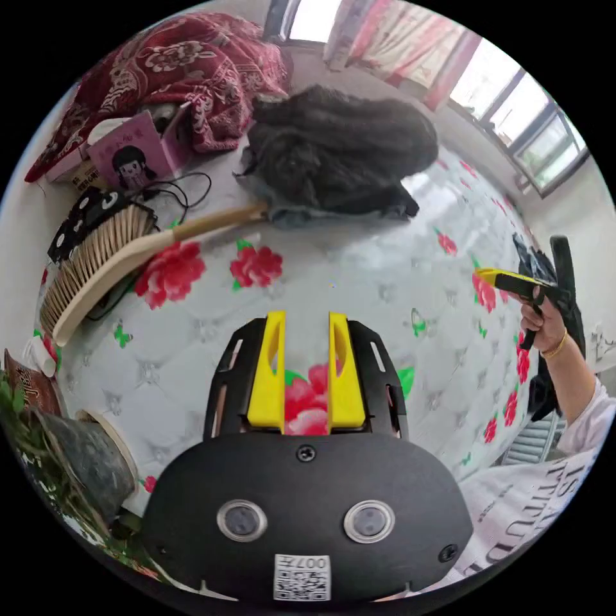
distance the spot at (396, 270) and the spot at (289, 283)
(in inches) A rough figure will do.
8 in
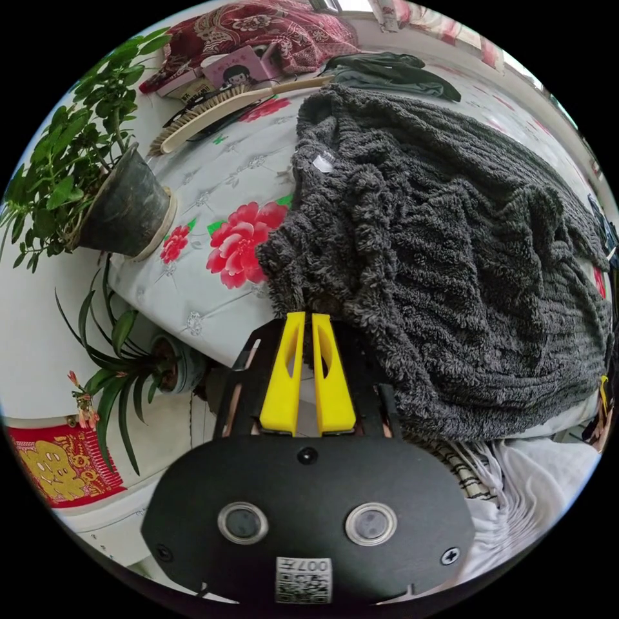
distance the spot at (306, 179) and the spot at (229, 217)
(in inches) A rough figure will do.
6 in
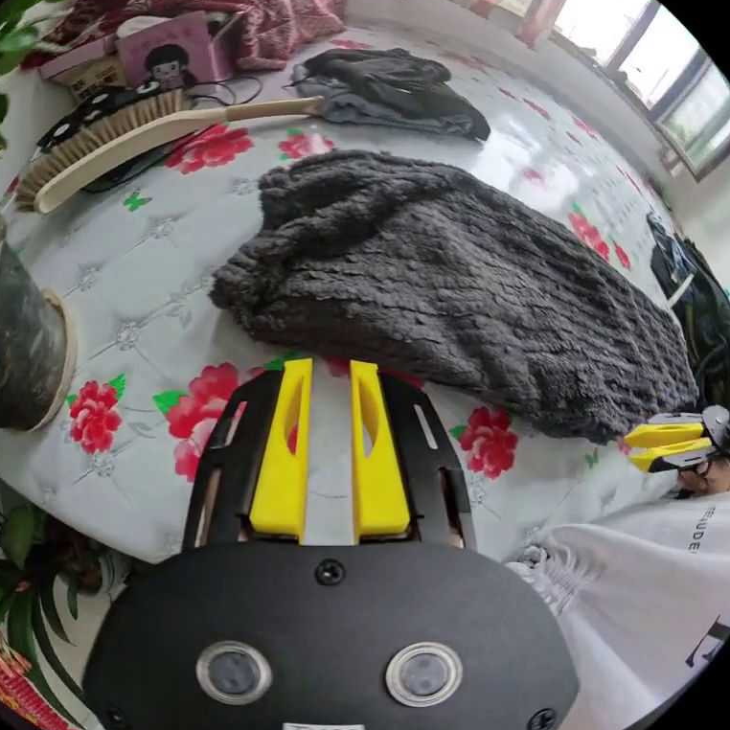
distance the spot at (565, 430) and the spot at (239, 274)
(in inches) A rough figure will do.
16 in
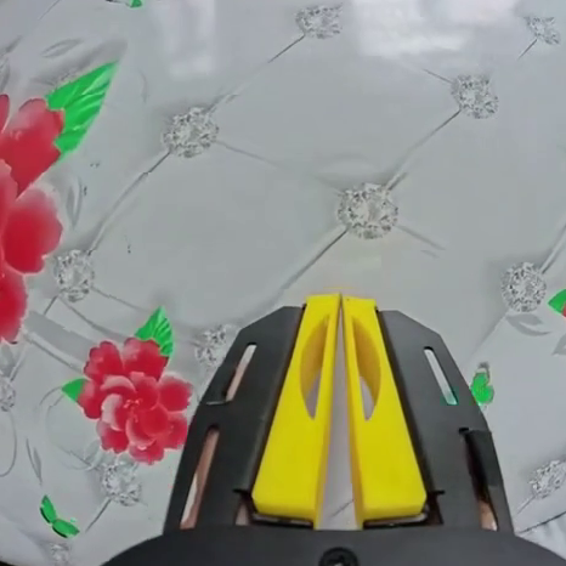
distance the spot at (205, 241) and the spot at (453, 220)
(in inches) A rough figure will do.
6 in
